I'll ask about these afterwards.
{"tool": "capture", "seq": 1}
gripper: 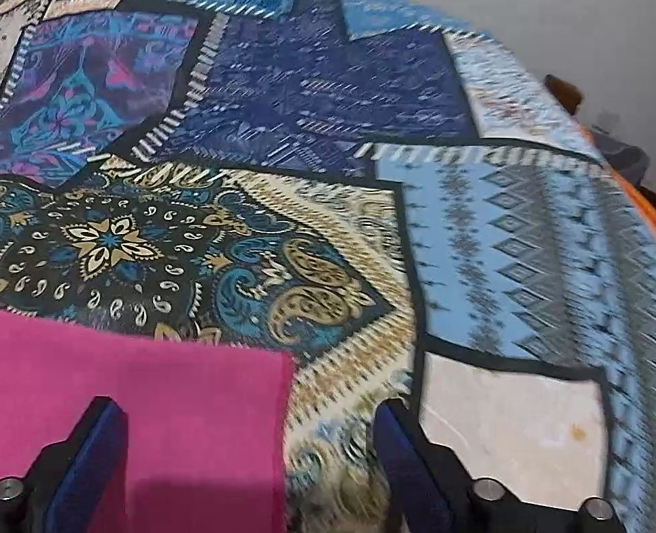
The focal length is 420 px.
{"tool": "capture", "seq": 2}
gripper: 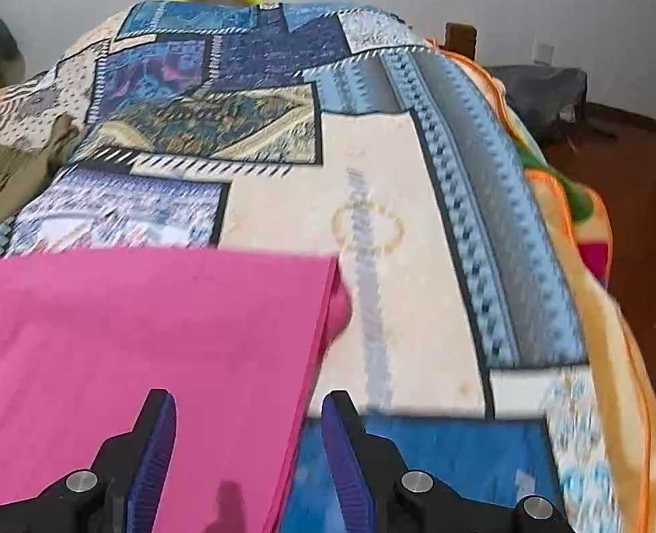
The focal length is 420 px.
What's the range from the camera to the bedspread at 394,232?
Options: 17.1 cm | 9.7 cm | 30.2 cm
30.2 cm
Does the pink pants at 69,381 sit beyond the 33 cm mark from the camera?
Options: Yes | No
No
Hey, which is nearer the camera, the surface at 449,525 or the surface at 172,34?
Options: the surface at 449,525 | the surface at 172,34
the surface at 449,525
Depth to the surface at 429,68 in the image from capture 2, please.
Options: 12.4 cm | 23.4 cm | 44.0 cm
44.0 cm
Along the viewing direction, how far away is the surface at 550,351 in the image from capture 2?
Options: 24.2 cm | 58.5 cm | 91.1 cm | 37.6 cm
24.2 cm
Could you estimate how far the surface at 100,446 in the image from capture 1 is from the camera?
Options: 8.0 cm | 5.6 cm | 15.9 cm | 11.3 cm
8.0 cm
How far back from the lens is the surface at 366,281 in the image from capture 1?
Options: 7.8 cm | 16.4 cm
16.4 cm
